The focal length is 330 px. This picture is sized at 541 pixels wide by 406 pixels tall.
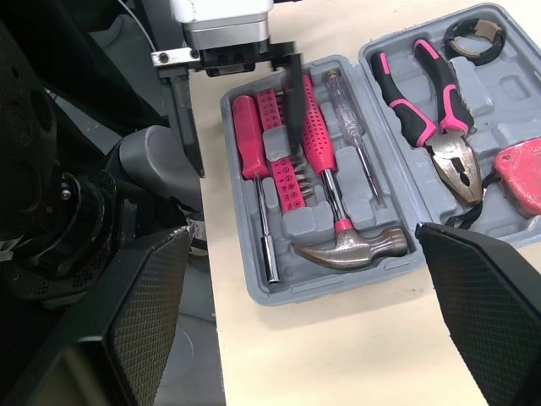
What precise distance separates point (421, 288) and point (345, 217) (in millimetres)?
65

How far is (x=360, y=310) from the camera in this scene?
8.41 inches

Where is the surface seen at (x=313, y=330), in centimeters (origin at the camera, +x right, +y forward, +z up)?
(2.7, 21.6, -8.1)

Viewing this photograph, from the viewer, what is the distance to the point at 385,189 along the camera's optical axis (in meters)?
0.232

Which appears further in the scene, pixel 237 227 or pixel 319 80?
pixel 319 80

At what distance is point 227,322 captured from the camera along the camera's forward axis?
0.232 meters

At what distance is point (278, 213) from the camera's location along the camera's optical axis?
0.251 meters

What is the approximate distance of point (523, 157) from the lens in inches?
8.34

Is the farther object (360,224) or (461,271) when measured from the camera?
(360,224)

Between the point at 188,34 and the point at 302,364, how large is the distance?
0.203 metres

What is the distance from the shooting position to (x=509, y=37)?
259 millimetres

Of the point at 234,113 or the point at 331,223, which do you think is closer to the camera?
the point at 331,223

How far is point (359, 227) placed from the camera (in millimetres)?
229

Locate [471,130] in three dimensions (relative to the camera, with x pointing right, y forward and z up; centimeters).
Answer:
(14.5, 24.1, 5.5)

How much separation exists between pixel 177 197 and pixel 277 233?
0.229 m

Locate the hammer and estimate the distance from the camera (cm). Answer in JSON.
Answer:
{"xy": [352, 246], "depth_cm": 22.0}

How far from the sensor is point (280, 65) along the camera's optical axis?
0.239m

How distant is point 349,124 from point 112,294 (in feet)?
0.770
